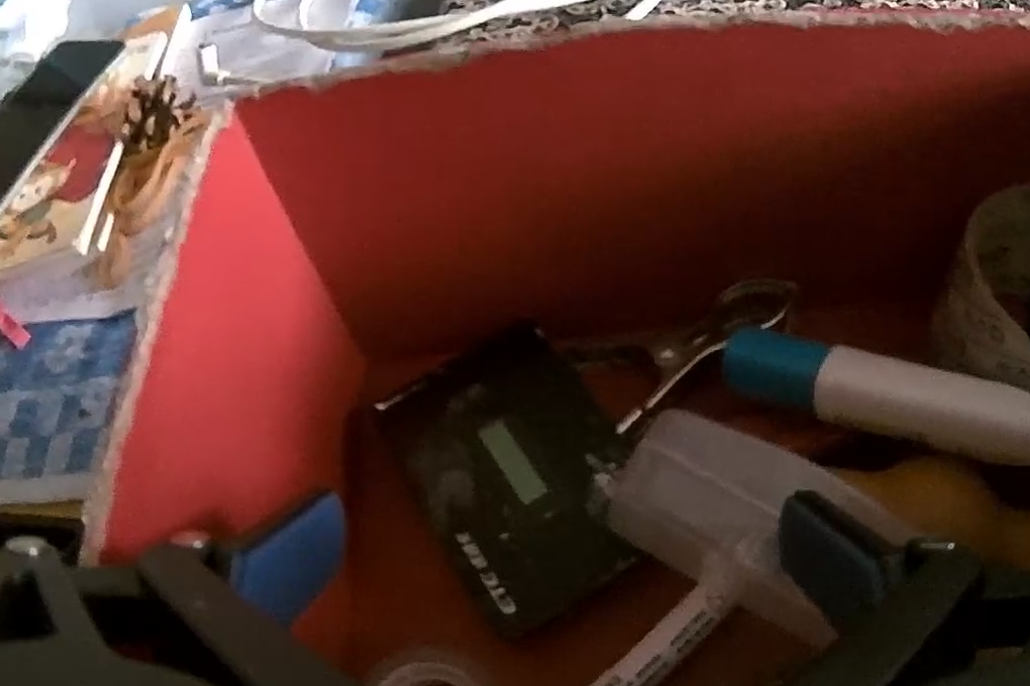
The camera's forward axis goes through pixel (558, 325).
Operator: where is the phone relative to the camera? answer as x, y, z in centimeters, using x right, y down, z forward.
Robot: [-34.6, -11.8, 37.0]
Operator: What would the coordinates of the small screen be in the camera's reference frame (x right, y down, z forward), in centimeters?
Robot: [-2.0, 4.3, 22.3]
